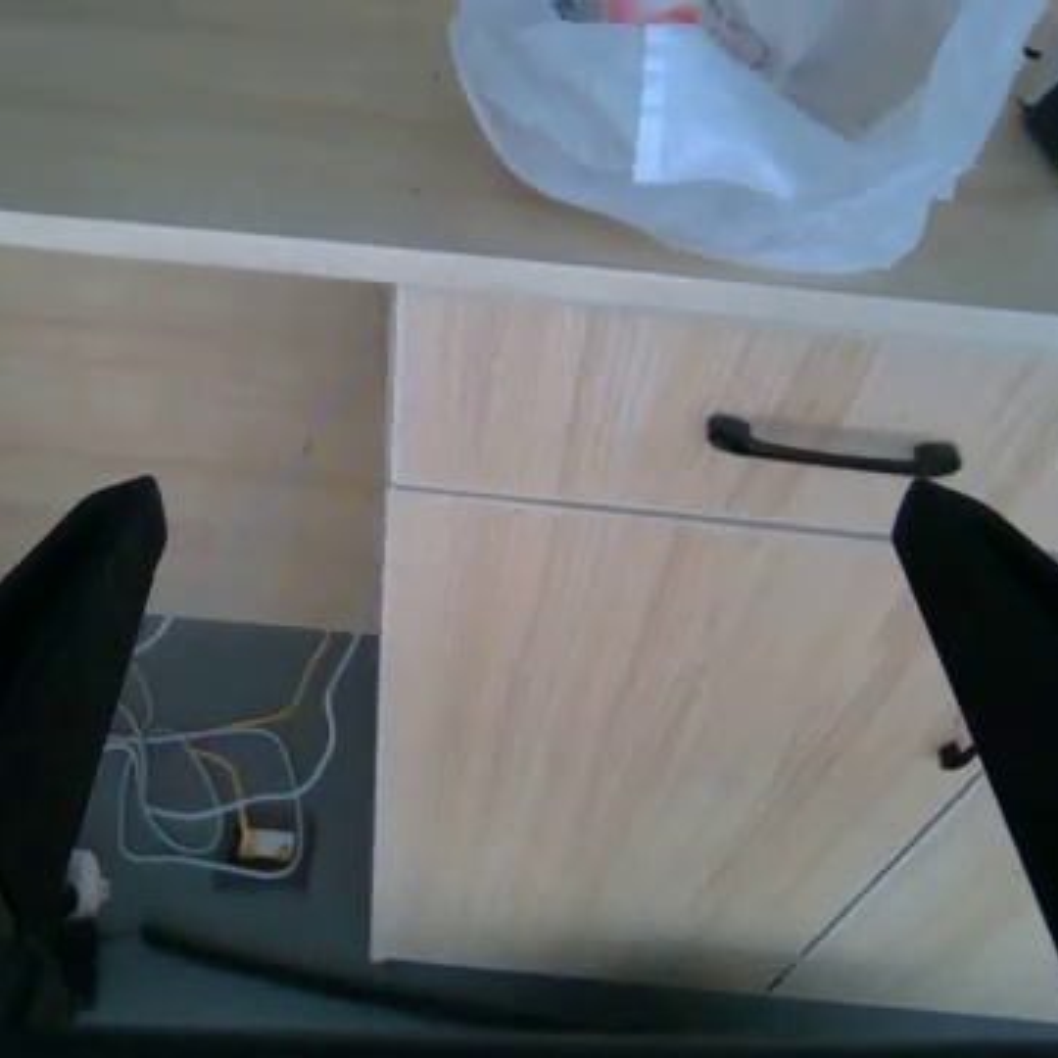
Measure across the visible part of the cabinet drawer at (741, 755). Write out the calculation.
Real size ~ 44.3 cm
Opposite edges: (380, 723), (965, 776)
Apparent size = sqrt((965 - 380)**2 + (776 - 723)**2) = 587 px
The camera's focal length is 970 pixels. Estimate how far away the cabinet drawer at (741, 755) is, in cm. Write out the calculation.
Distance from the camera = focal length * real size / apparent size = 970 * 44.3 / 587 = 73.2 cm
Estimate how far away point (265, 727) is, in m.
1.296
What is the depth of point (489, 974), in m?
1.118
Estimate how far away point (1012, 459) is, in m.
0.499
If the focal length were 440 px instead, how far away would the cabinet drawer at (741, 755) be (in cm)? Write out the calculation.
Distance from the camera = focal length * real size / apparent size = 440 * 44.3 / 587 = 33.2 cm
